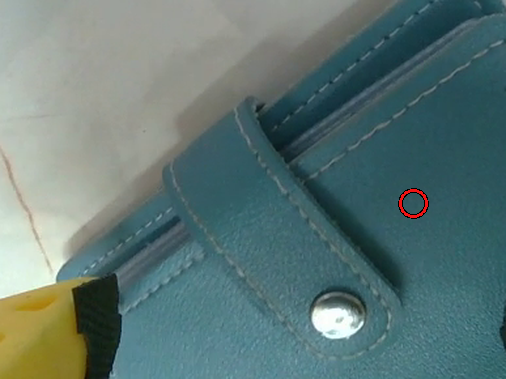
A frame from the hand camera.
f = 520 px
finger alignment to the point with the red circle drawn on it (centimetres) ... 1.7 right, 2.2 up
